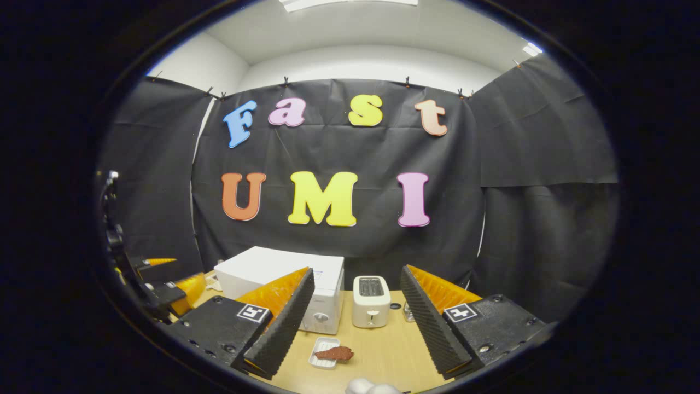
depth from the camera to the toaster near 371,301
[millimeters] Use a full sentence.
Relative to the camera, the toaster near 371,301 sits at a depth of 456 millimeters.
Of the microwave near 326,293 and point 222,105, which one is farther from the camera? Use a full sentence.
Comparing point 222,105 with the microwave near 326,293, the object at greater depth is point 222,105.
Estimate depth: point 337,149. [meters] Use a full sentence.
The range from the camera to point 337,149 is 0.885 meters.
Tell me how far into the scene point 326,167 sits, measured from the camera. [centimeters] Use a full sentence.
The z-distance from the camera to point 326,167 is 89.1 centimeters.
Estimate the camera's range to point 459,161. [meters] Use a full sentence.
Along the camera's viewing axis, point 459,161 is 0.826 meters out.
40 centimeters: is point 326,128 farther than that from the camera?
Yes
